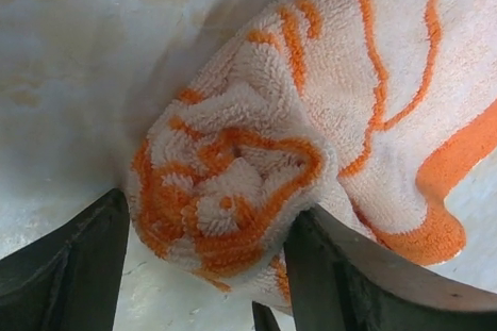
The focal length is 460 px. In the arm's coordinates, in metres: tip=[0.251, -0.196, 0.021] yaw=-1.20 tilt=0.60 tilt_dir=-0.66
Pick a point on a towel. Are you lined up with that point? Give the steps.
Towel: at (370, 86)
Going straight down, the gripper lands at: (201, 199)
Offset right in the picture ≈ 0.064 m
Offset up in the picture ≈ 0.027 m
Picture right, in the arm's axes = (cos(yaw), sin(yaw)) = (cos(-1.20), sin(-1.20)) = (0.362, -0.932)
Picture up, in the arm's axes = (-sin(yaw), cos(yaw)) = (0.932, 0.362)
Move = offset right × picture right + offset up × picture up = 0.064 × (0.362, -0.932) + 0.027 × (0.932, 0.362) = (0.048, -0.050) m
Goal = tip + move = (0.251, -0.196) + (0.048, -0.050) = (0.299, -0.246) m
Distance to move = √(0.048² + (-0.050)²) = 0.069 m
Lined up (within 0.02 m)? 0.069 ≥ 0.02, so no
